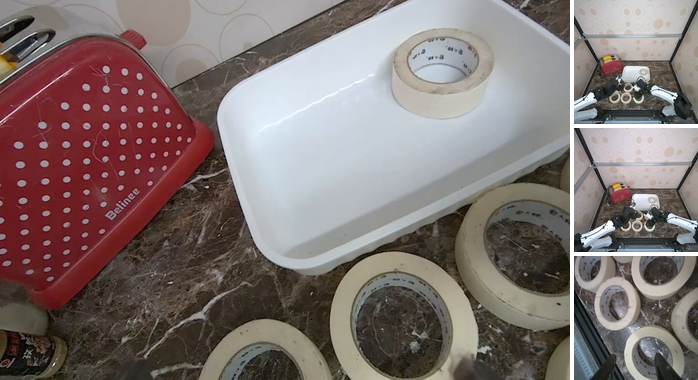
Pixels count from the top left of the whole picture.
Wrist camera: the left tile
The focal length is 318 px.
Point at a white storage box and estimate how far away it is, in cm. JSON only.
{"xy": [317, 158], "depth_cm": 39.8}
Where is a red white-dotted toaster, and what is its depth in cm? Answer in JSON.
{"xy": [49, 178], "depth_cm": 29.9}
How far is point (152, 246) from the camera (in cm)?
39.4
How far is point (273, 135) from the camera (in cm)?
42.9
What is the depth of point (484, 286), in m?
0.260
